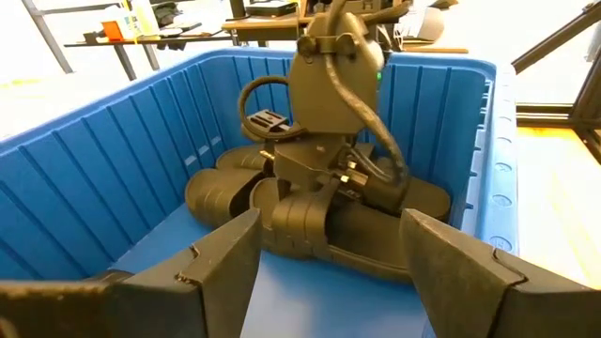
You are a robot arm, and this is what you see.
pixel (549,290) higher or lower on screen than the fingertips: lower
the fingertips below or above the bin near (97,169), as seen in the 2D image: below
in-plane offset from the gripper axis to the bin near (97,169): left 23cm, down 5cm
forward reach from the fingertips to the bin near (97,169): 20cm
